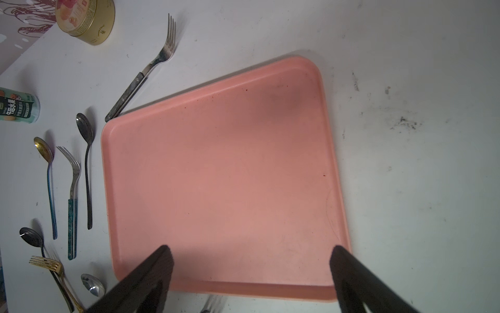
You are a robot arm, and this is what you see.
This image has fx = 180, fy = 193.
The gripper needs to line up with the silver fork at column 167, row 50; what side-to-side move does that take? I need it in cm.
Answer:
14 cm to the left
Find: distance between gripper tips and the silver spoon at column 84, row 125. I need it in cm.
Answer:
41 cm
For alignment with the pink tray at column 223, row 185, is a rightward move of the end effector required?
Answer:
No
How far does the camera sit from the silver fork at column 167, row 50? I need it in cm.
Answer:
29 cm
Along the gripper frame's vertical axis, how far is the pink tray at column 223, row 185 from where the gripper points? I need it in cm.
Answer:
6 cm down
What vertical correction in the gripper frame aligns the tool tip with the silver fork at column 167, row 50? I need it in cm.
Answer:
10 cm up
